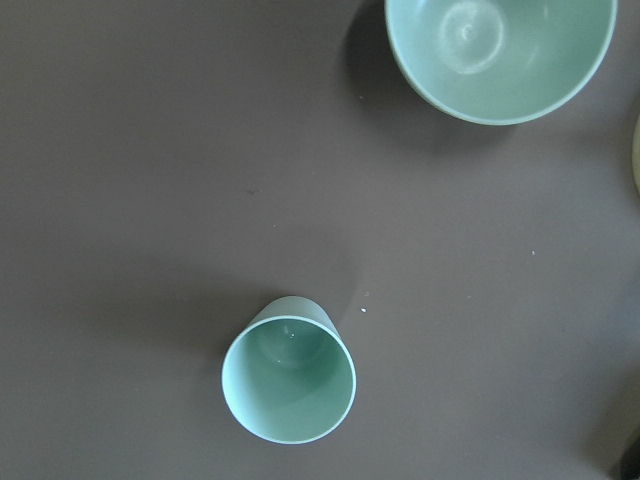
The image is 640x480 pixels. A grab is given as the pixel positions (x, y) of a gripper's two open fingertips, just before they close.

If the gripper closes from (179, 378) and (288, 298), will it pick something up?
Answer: No

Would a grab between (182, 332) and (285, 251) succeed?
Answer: No

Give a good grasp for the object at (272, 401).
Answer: [[220, 359], [360, 370]]

